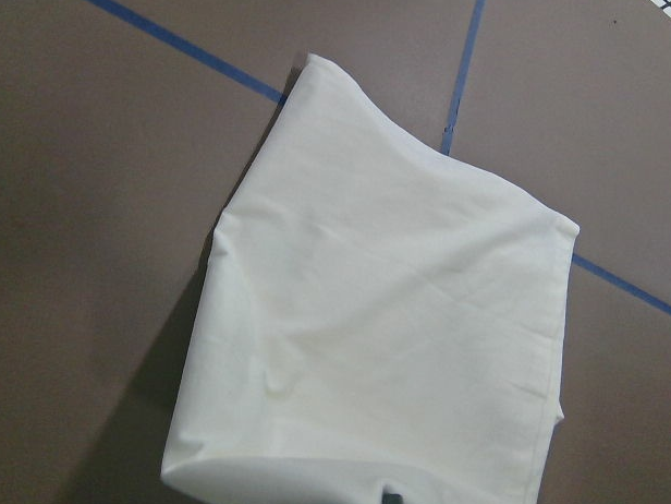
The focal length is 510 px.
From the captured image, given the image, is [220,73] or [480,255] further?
[480,255]

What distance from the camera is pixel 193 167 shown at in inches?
14.15

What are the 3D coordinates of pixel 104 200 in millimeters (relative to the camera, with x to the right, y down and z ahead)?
(-150, -34, 330)

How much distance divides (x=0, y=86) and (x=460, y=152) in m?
0.357

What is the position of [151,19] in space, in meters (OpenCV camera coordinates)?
(-0.134, -0.170, 0.371)

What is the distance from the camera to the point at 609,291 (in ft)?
1.670

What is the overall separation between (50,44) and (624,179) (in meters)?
0.558

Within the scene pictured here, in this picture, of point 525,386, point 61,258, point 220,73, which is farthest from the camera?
point 525,386

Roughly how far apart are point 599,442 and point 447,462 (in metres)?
0.176

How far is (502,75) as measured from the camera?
1.676 ft

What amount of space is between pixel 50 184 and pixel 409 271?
26.1cm

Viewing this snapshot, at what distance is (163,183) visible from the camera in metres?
0.348

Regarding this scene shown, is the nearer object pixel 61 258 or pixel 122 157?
pixel 61 258

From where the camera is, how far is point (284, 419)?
1.115ft

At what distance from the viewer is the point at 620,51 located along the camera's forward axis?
606 mm

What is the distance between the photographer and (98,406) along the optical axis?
303mm

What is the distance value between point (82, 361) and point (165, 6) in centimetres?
26.0

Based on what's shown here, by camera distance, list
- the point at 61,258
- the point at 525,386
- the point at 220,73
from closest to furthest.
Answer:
1. the point at 61,258
2. the point at 220,73
3. the point at 525,386

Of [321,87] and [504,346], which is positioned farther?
[504,346]

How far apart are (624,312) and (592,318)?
49 mm

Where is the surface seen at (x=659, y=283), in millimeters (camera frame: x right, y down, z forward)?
(350, 34, 544)

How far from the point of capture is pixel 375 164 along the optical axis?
412 millimetres

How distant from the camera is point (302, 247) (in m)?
0.367
